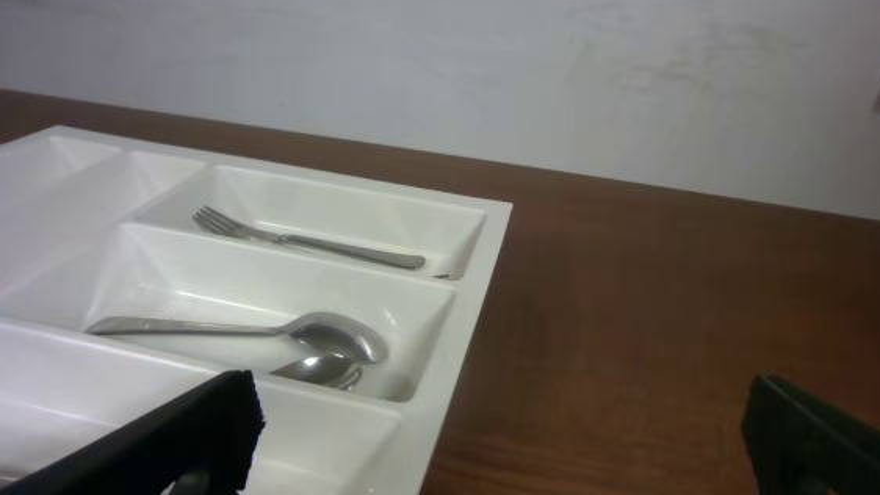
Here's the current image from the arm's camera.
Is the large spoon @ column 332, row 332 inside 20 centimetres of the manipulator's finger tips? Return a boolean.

False

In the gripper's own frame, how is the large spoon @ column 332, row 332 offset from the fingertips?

Left: 10.8 centimetres, down: 13.9 centimetres, forward: 19.6 centimetres

